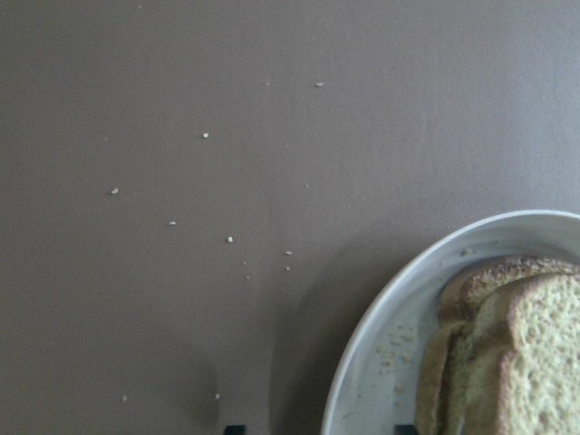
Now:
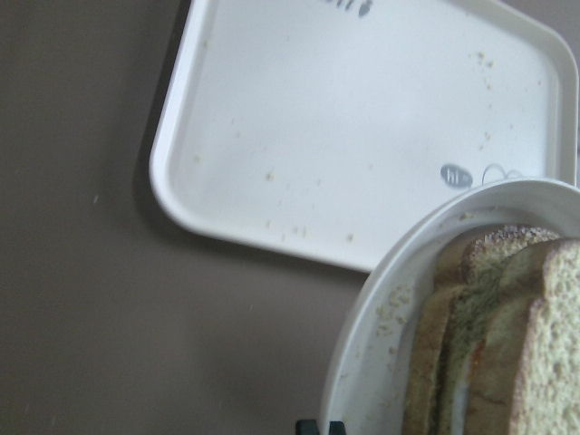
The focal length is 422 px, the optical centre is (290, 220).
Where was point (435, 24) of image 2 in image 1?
out of view
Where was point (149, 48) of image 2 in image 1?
out of view
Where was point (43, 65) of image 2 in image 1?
out of view
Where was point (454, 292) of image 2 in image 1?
moved
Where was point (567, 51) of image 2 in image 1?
out of view
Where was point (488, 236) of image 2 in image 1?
moved
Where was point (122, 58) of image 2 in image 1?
out of view
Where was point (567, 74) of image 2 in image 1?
out of view
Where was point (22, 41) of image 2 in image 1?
out of view
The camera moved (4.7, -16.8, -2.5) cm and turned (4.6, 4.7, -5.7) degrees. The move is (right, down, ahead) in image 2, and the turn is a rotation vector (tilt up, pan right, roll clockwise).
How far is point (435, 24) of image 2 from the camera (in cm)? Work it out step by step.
In image 1: out of view, so can't triangulate
Estimated depth ≈ 32.4 cm
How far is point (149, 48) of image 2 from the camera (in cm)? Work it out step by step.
In image 1: out of view, so can't triangulate
Estimated depth ≈ 24.0 cm
